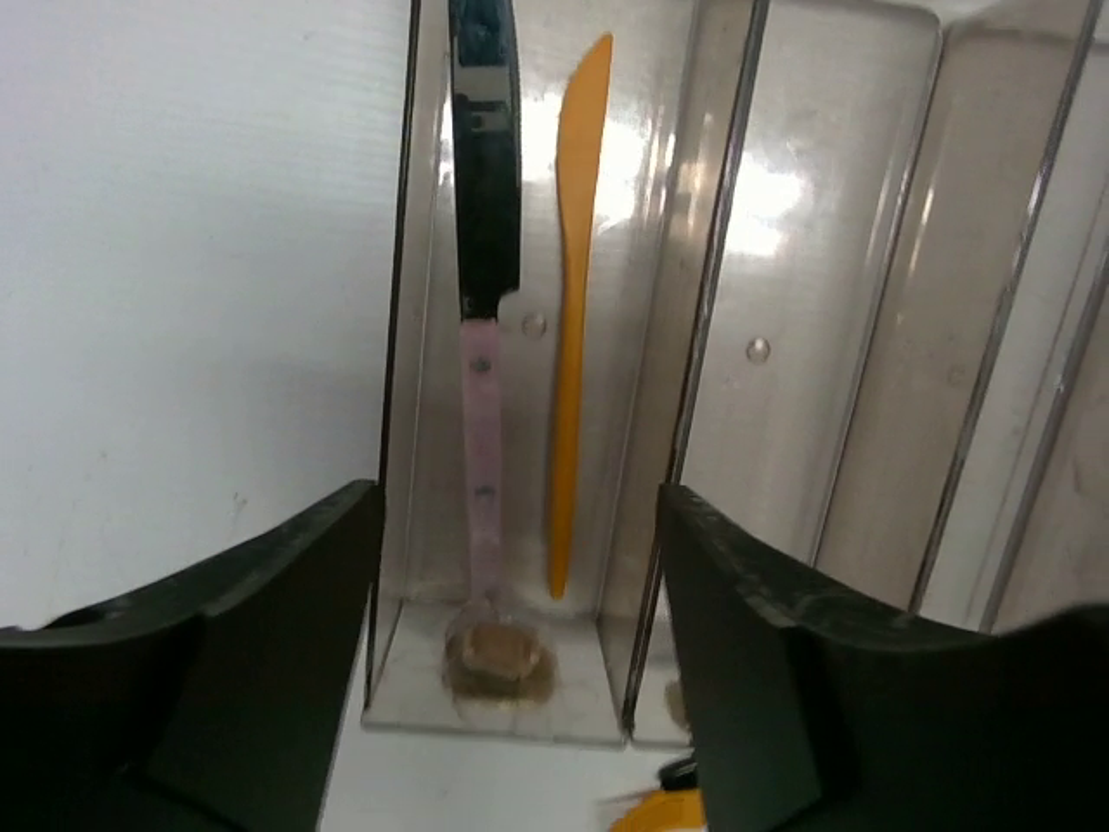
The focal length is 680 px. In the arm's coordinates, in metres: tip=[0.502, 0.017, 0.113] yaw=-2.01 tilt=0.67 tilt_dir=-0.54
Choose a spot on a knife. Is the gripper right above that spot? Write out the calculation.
Knife: pixel (482, 33)
Spot straight below the gripper: (508, 413)
Offset right in the picture ≈ -0.006 m
Offset up in the picture ≈ 0.104 m
Picture right, in the arm's axes = (cos(yaw), sin(yaw)) = (cos(-2.01), sin(-2.01)) = (-0.425, -0.905)
Picture up, in the arm's axes = (-sin(yaw), cos(yaw)) = (0.905, -0.425)
Move = offset right × picture right + offset up × picture up = -0.006 × (-0.425, -0.905) + 0.104 × (0.905, -0.425) = (0.097, -0.039) m
Target = tip + move = (0.502, 0.017) + (0.097, -0.039) = (0.599, -0.022) m
Length of the move = √(0.097² + (-0.039)²) = 0.105 m
Lined up (within 0.02 m)? 0.105 ≥ 0.02, so no
